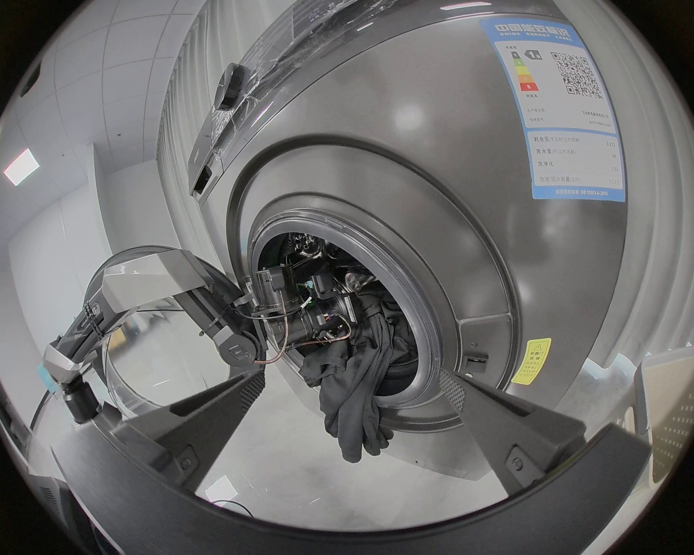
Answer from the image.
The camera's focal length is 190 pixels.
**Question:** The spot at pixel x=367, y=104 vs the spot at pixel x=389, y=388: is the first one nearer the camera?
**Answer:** Yes.

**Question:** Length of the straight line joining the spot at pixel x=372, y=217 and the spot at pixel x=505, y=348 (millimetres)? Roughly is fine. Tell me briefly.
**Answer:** I'd say 150 mm.

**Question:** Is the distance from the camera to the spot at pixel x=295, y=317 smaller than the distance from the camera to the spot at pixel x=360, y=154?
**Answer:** No.

